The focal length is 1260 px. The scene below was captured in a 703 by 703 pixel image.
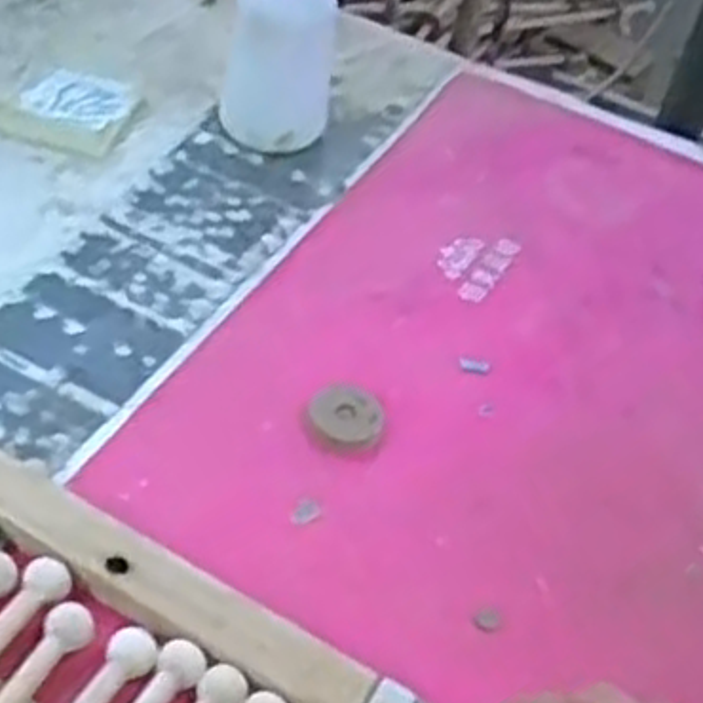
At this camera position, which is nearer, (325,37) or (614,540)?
(614,540)

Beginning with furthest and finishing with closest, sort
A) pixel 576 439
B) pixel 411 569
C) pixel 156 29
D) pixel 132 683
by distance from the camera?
pixel 156 29 → pixel 576 439 → pixel 411 569 → pixel 132 683

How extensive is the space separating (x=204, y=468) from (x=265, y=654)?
10.9 cm

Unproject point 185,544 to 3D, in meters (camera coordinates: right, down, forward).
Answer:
(-0.072, 0.084, 0.538)

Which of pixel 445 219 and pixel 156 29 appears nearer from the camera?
pixel 445 219

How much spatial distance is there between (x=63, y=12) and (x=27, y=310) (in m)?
0.278

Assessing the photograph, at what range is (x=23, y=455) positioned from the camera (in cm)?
55.1

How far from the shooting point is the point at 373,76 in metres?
0.796

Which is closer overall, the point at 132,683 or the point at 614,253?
the point at 132,683

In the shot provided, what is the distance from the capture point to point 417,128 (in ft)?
2.494

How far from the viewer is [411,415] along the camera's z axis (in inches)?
23.73

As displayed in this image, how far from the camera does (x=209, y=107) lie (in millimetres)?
753

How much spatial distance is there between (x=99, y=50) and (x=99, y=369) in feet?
0.910

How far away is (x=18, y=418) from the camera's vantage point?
0.565 metres

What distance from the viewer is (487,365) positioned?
63.5cm

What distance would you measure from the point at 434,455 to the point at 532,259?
156mm

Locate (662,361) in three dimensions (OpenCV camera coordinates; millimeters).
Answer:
(156, 6, 650)

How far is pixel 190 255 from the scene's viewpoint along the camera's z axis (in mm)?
660

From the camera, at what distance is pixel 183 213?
0.683 metres

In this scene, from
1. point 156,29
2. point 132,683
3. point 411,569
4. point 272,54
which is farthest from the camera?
point 156,29

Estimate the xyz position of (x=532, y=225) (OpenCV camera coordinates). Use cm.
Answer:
(10.0, -7.0, 71.3)

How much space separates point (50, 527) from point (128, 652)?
0.063m

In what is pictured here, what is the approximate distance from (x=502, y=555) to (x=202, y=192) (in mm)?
275
